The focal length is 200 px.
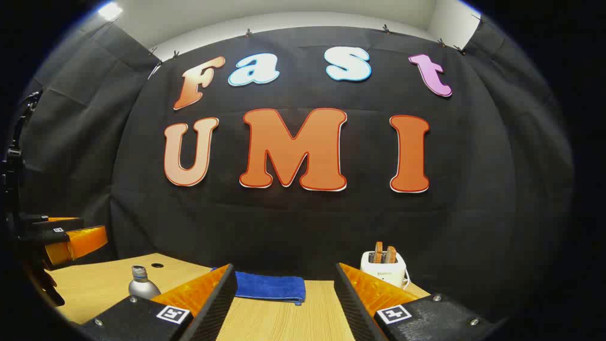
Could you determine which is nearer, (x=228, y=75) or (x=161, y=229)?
(x=161, y=229)

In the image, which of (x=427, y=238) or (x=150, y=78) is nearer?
(x=427, y=238)

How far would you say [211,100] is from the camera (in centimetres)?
71.9

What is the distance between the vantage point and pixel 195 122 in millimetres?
697

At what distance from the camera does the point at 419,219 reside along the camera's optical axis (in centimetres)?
56.7

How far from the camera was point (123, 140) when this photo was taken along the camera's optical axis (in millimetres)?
708

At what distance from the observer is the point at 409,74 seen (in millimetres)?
660

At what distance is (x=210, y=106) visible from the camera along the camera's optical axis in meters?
0.71

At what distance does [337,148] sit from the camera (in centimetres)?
62.4

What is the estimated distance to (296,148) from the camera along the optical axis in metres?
0.64

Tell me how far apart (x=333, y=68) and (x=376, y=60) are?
0.22 m

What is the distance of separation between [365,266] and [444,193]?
415 millimetres

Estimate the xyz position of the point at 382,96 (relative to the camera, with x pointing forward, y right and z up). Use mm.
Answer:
(644, 310, 322)

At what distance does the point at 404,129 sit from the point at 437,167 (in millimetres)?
193

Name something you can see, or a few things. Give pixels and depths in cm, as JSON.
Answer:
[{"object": "toaster", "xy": [383, 269], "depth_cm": 38.3}]

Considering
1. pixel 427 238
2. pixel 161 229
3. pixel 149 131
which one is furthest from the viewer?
pixel 149 131

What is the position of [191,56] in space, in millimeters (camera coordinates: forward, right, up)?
(838, -651, 826)

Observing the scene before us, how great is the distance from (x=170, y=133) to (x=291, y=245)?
0.74m
